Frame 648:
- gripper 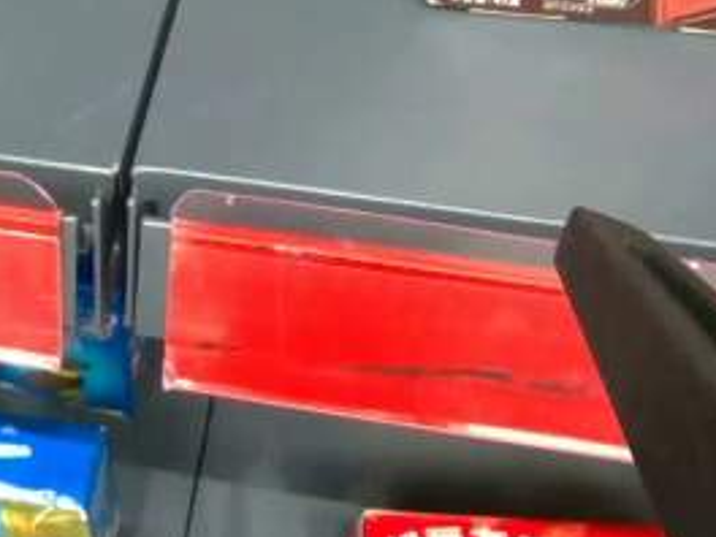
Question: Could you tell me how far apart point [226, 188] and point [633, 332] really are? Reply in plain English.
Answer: As the crow flies, point [226, 188] to point [633, 332] is 9.4 centimetres.

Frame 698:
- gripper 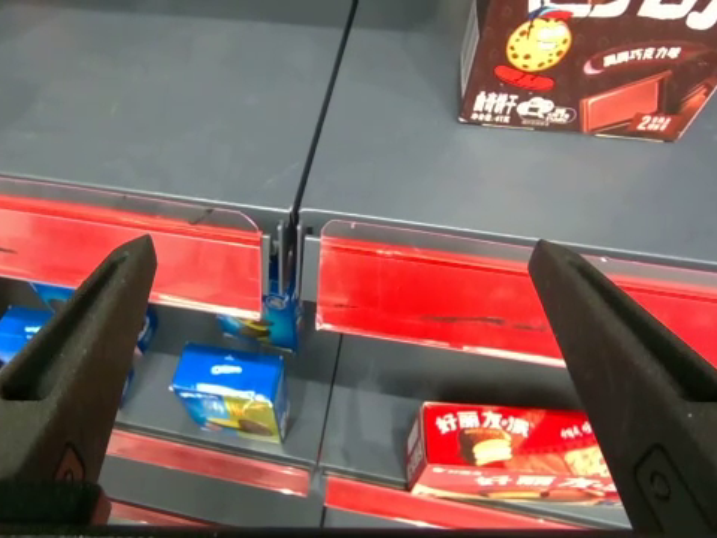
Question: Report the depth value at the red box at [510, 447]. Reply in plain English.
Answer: The scene depth at the red box at [510, 447] is 44.4 centimetres.

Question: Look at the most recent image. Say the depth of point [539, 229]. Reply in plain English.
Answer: Point [539, 229] lies at roughly 19.0 centimetres from the camera.

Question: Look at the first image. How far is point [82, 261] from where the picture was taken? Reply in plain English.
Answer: Looking through the camera, point [82, 261] is about 19.2 centimetres away.

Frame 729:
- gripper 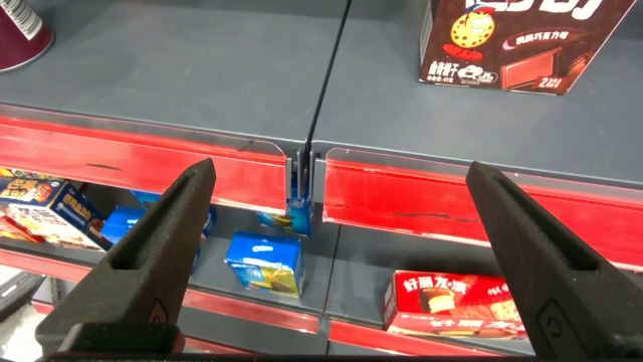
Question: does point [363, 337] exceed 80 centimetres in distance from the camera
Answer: no

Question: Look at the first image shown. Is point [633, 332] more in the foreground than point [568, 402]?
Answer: yes

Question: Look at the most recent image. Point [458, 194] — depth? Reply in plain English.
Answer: The distance from the camera to point [458, 194] is 17.9 centimetres.

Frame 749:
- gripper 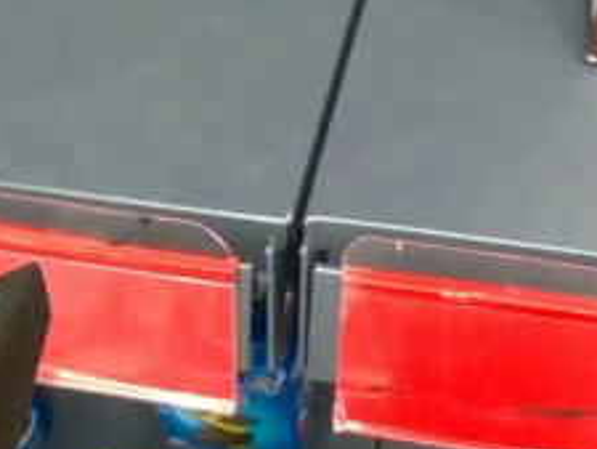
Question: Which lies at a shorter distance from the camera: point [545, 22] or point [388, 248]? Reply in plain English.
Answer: Comparing point [545, 22] with point [388, 248], the nearer to the camera is point [388, 248].

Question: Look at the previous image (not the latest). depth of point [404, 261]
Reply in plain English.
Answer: The distance between the camera and point [404, 261] comes out to 57.7 centimetres.

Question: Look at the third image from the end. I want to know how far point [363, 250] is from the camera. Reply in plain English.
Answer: Along the camera's viewing axis, point [363, 250] is 18.5 centimetres out.

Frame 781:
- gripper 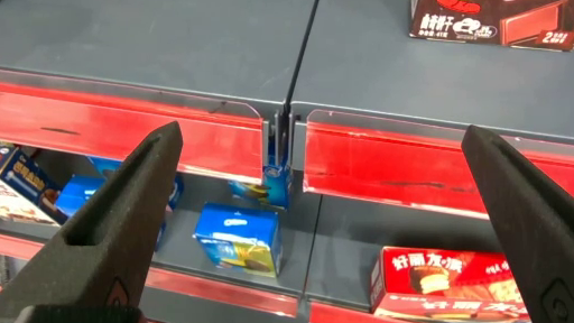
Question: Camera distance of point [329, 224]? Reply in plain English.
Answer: Point [329, 224] has a depth from the camera of 59.7 centimetres.

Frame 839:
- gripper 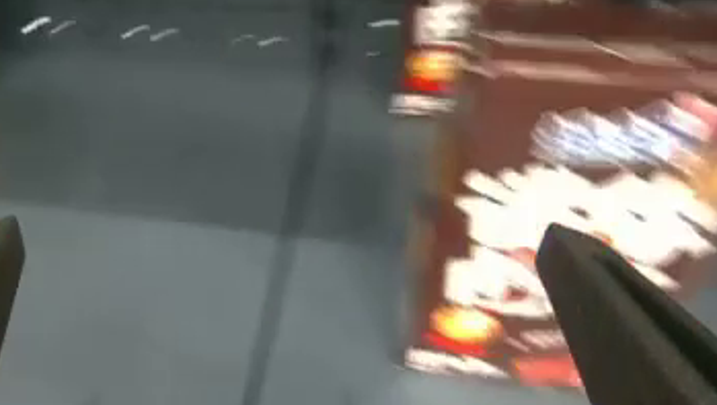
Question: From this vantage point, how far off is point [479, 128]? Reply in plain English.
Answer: Looking through the camera, point [479, 128] is about 20.8 centimetres away.

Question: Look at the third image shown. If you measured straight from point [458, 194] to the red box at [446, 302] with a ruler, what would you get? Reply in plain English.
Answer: Between point [458, 194] and the red box at [446, 302], the distance is 30.5 centimetres.

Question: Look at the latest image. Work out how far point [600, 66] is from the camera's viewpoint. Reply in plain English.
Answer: The distance from the camera to point [600, 66] is 19.8 centimetres.

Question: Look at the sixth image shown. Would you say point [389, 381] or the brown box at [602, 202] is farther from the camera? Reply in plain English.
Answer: Checking point [389, 381] against the brown box at [602, 202], the farther from the camera turns out to be point [389, 381].

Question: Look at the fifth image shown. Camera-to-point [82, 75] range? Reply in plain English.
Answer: Point [82, 75] appears at a camera distance of 21.3 centimetres.

